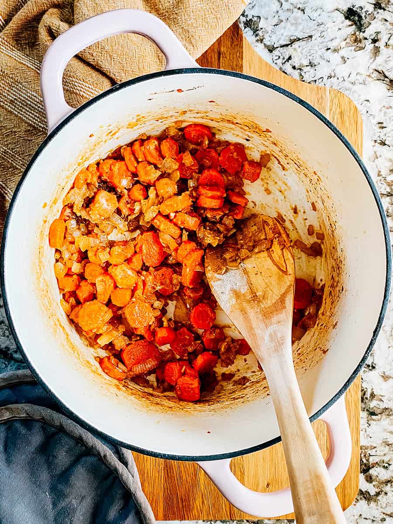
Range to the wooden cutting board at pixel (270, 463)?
52.0 cm, roughly.

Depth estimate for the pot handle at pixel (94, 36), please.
It's 42.3 cm away.

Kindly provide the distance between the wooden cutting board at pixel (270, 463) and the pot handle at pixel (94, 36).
Best guess: 31.1 cm.

